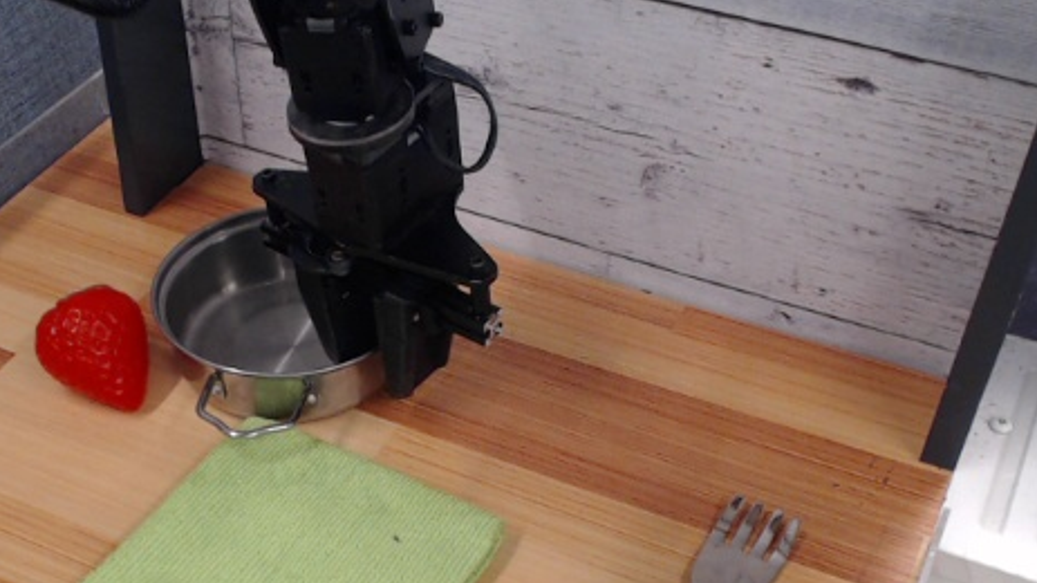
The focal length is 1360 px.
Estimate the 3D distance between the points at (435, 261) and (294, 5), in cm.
8.9
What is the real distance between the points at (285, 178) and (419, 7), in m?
0.090
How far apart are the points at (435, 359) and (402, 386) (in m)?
0.017
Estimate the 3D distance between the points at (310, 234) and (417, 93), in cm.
7.1
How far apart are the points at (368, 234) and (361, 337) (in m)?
0.072
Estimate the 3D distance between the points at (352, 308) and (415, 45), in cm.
11.3
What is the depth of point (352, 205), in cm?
43.3
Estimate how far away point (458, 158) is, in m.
0.454
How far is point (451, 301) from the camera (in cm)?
44.8
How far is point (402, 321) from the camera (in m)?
0.451
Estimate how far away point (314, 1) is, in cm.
39.6
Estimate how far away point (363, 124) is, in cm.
41.1
